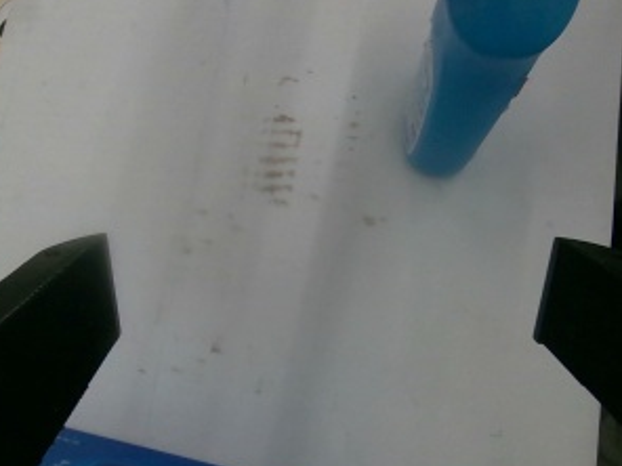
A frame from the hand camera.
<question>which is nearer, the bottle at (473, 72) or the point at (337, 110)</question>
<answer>The bottle at (473, 72)</answer>
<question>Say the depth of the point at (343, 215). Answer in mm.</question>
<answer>About 338 mm</answer>
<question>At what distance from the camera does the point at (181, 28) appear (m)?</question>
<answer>About 0.376 m</answer>
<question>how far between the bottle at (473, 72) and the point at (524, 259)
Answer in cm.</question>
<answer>About 16.8 cm</answer>
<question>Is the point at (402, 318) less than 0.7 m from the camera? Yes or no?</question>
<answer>Yes</answer>
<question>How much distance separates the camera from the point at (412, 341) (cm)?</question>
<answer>About 31.8 cm</answer>
